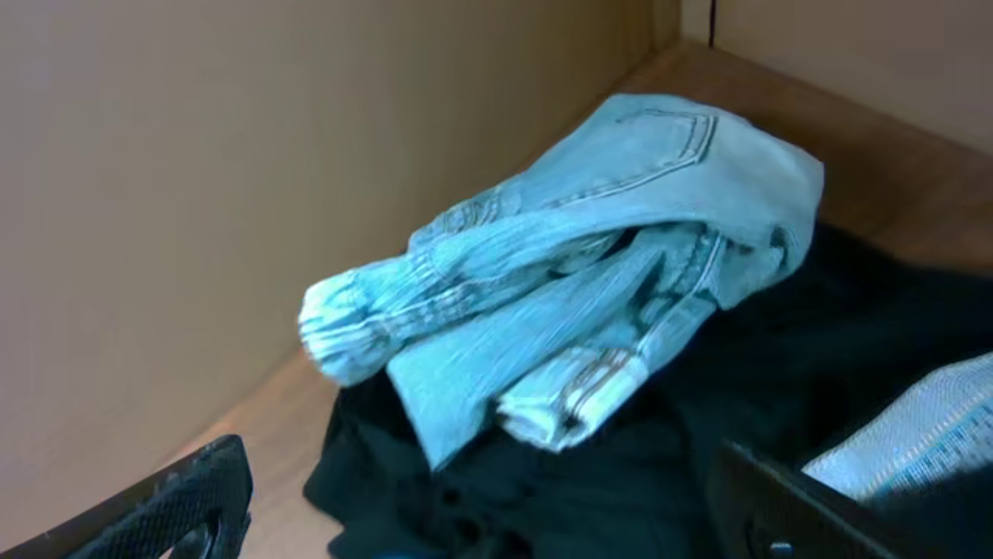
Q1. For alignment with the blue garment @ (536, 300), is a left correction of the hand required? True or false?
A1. False

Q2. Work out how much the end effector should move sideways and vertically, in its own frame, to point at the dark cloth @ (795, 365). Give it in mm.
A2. Right by 141 millimetres, down by 64 millimetres

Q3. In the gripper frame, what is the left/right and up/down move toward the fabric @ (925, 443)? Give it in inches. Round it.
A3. Right by 6 inches, down by 2 inches

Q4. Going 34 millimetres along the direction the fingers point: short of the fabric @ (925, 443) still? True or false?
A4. True

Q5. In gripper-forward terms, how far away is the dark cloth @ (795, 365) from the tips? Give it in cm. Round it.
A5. 13 centimetres

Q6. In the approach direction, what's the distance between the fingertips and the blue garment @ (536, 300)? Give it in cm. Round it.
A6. 13 centimetres

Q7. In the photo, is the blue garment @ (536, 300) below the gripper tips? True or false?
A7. False

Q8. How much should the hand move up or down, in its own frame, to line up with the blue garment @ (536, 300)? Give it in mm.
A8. Down by 32 millimetres

